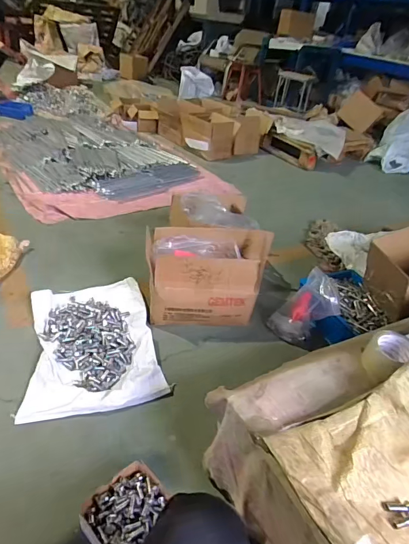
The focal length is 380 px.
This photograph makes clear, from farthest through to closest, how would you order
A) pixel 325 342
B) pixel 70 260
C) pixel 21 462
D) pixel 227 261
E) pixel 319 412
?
pixel 70 260
pixel 325 342
pixel 227 261
pixel 21 462
pixel 319 412

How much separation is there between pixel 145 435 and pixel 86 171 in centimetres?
177.2

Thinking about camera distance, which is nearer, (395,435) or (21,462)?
(395,435)

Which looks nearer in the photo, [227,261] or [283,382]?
[283,382]

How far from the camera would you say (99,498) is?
75.3 centimetres

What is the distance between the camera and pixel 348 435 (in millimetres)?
621

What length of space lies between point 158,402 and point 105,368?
7.42 inches

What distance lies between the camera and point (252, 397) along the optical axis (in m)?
0.706

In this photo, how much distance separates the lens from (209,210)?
1.500m

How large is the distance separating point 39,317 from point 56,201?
96.2cm

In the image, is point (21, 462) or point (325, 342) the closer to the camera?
point (21, 462)

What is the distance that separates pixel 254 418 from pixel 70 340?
70.4 centimetres

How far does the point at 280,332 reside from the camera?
4.234 ft

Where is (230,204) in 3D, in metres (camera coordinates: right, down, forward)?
(0.119, -0.307, 1.706)

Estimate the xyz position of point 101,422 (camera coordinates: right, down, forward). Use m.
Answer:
(-0.261, 0.382, 0.953)

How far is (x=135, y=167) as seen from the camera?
247.4cm

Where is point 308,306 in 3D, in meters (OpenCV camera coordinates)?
(0.342, 0.115, 1.238)

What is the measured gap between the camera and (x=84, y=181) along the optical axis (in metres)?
2.241

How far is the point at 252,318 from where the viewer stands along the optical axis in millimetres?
1361

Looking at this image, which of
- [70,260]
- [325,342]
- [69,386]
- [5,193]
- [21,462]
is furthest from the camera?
[5,193]

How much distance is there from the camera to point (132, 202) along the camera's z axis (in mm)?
2204

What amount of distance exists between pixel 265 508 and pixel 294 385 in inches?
8.62

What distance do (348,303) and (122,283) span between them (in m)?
0.826
